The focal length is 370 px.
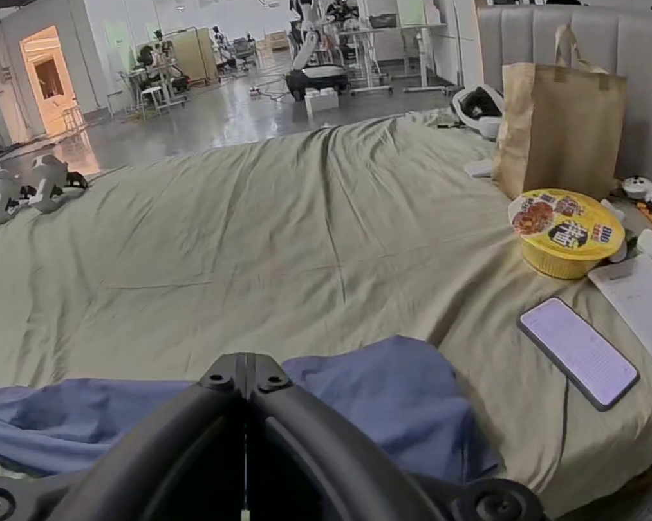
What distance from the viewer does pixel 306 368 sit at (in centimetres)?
39.8

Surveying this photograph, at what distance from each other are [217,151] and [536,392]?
3.646 ft

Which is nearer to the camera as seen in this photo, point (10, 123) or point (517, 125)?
point (517, 125)

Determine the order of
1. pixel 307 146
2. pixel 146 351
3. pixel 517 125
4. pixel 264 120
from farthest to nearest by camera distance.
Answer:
pixel 264 120
pixel 307 146
pixel 517 125
pixel 146 351

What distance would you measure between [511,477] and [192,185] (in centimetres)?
91.2

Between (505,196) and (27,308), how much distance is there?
0.919 metres

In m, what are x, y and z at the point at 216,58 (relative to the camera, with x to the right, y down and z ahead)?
(-2.017, -3.939, 6.147)

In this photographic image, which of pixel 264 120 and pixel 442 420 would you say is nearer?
pixel 442 420

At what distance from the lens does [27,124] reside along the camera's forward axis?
5445mm

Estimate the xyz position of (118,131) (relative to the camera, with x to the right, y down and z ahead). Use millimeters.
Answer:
(-3030, -1883, 4559)

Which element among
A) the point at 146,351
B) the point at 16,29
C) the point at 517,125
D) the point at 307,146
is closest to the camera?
the point at 146,351

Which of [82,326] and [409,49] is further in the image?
[409,49]

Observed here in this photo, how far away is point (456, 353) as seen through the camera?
40.2 centimetres

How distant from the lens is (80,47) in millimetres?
5035

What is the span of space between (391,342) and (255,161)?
75.7cm

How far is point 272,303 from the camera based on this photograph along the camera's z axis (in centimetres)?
50.2

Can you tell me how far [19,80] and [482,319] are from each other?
339.73 inches

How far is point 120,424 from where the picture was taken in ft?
1.107

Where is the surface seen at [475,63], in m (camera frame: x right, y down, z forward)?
(1.421, -1.656, 2.816)

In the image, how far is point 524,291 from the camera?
0.463 metres

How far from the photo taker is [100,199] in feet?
3.070

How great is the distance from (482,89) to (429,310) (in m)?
0.832

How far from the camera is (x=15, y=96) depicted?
5.105 m
